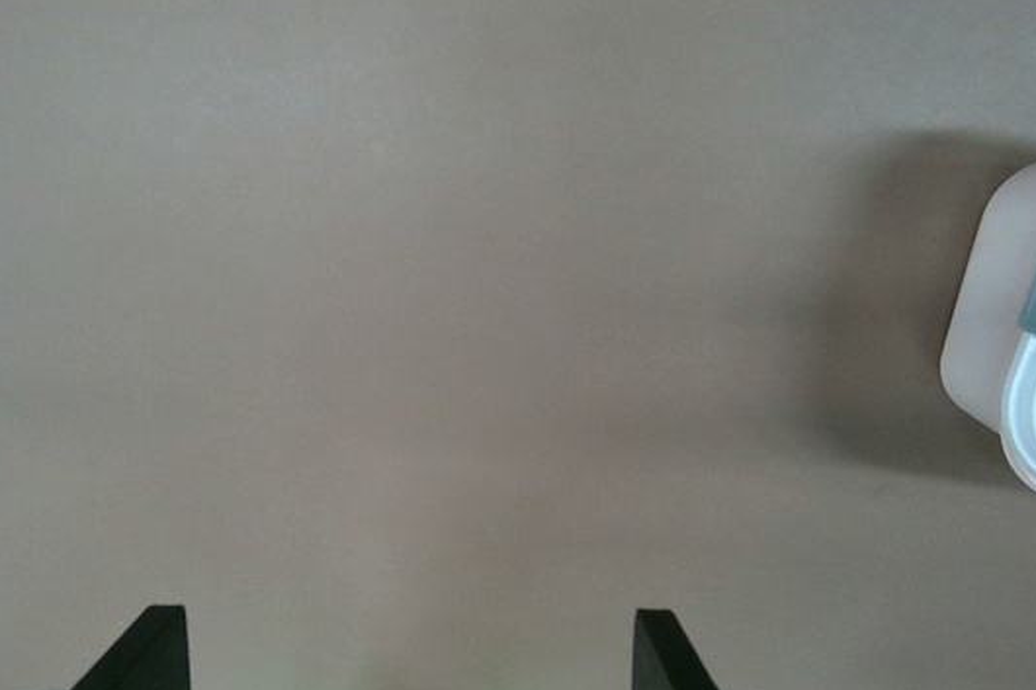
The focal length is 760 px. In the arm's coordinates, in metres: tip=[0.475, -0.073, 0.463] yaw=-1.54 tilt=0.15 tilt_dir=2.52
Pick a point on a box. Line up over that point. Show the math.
Box: at (1023, 348)
Going straight down, the gripper lands at: (497, 323)
Offset right in the picture ≈ 0.315 m
Offset up in the picture ≈ 0.007 m (measured in the arm's xy plane; from this camera angle, the point appears below the landing spot)
Picture right, in the arm's axes = (cos(yaw), sin(yaw)) = (cos(-1.54), sin(-1.54)) = (0.031, -1.000)
Picture up, in the arm's axes = (-sin(yaw), cos(yaw)) = (1.000, 0.031)
Move = offset right × picture right + offset up × picture up = 0.315 × (0.031, -1.000) + 0.007 × (1.000, 0.031) = (0.017, -0.315) m
Target = tip + move = (0.475, -0.073) + (0.017, -0.315) = (0.492, -0.388) m
Distance to move = √(0.017² + (-0.315)²) = 0.315 m
Lined up to begin with (within 0.02 m)? 0.315 ≥ 0.02, so no
